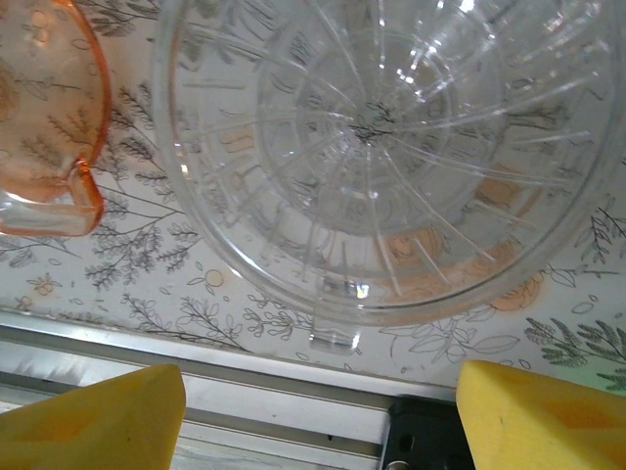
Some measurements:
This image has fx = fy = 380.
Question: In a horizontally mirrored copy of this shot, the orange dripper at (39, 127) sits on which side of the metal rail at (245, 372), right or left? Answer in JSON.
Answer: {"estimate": "right"}

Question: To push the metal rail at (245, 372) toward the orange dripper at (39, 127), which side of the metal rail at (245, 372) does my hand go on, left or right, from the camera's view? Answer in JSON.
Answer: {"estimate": "right"}

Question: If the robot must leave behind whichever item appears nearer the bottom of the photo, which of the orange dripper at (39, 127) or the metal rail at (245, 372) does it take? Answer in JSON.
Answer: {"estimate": "the orange dripper"}

